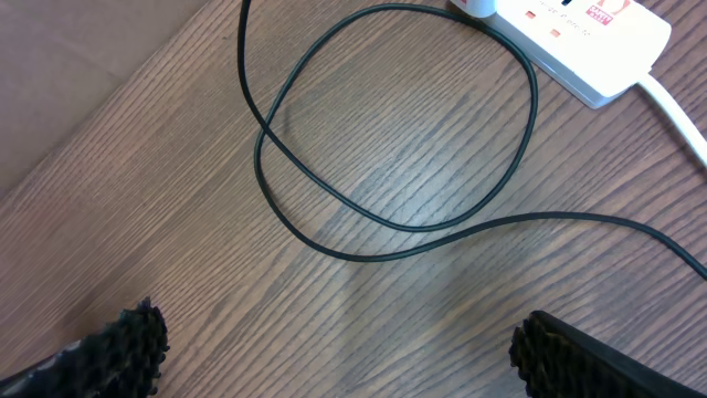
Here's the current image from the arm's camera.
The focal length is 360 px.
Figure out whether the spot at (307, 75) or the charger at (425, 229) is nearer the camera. the charger at (425, 229)
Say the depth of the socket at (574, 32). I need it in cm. approximately 24.1 centimetres
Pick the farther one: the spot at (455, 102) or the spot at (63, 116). the spot at (63, 116)
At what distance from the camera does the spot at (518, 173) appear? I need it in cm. approximately 26.2 centimetres
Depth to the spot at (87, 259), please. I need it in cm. approximately 35.5 centimetres
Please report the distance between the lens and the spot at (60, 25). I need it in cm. approximately 30.7 centimetres
